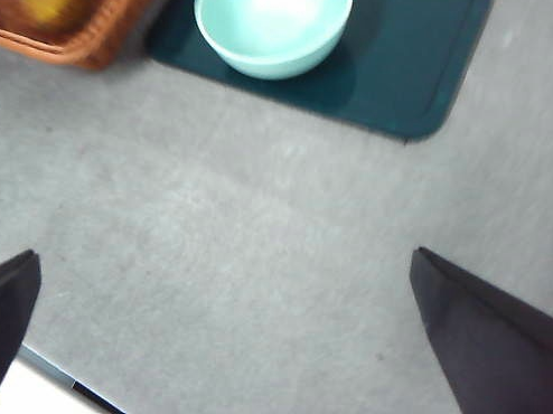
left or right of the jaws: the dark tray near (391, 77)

Right!

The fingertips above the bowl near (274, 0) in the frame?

No.

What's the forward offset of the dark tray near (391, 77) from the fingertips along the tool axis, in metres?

Around 0.281 metres to go.

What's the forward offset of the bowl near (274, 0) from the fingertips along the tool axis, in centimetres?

Looks like 34.3 centimetres.

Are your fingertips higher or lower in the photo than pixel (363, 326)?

In the photo, the fingertips appear higher than pixel (363, 326).

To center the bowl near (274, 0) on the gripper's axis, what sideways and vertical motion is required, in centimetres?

Move 4.2 centimetres right and 3.0 centimetres up.

